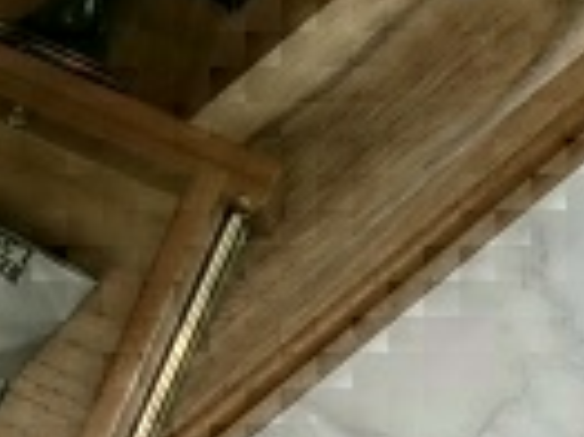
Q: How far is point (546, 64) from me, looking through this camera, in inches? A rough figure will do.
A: About 17 inches
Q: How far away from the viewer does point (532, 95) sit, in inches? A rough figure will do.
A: About 17 inches
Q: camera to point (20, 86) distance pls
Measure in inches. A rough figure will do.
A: About 13 inches
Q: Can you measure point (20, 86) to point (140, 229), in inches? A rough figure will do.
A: About 3 inches
